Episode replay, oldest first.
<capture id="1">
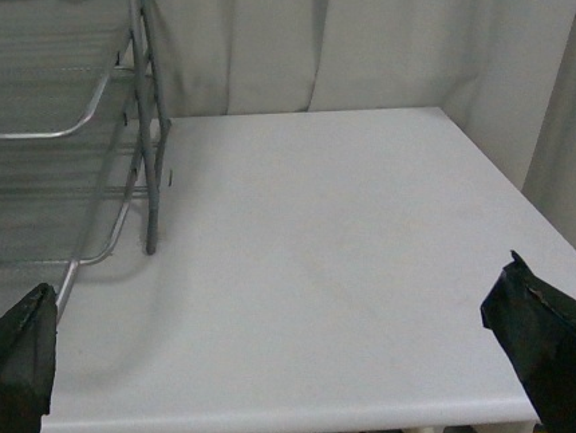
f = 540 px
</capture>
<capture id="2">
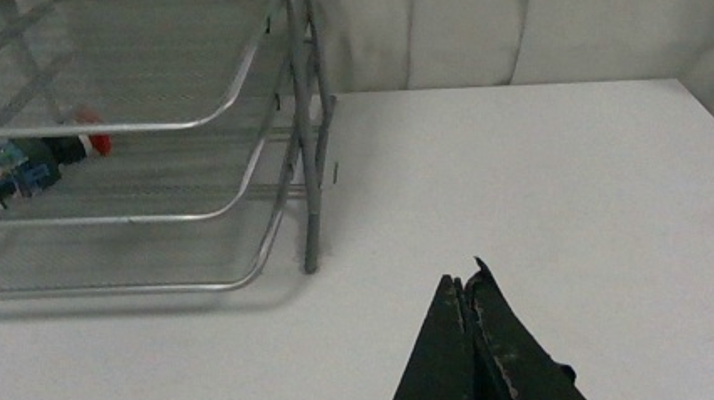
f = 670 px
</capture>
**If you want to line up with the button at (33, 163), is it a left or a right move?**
Compared with the jaws, the button at (33, 163) is off to the left.

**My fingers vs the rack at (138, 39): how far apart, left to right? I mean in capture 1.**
The side offset from the fingertips to the rack at (138, 39) works out to 74 millimeters to the left.

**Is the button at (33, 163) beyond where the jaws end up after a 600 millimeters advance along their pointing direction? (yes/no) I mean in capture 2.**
No.

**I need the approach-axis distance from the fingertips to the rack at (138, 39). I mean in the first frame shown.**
Moving straight along its axis, the tool tip reaches the level of the rack at (138, 39) after 400 millimeters.

